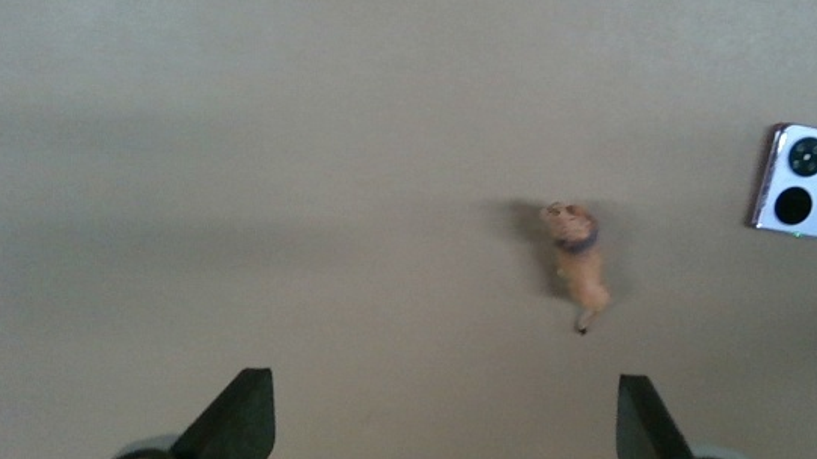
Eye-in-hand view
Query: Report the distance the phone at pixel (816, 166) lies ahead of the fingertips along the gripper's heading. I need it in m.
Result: 0.292 metres
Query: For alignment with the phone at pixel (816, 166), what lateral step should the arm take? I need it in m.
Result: Right by 0.267 metres
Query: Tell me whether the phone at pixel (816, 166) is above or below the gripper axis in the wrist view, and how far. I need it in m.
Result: Up by 0.053 metres
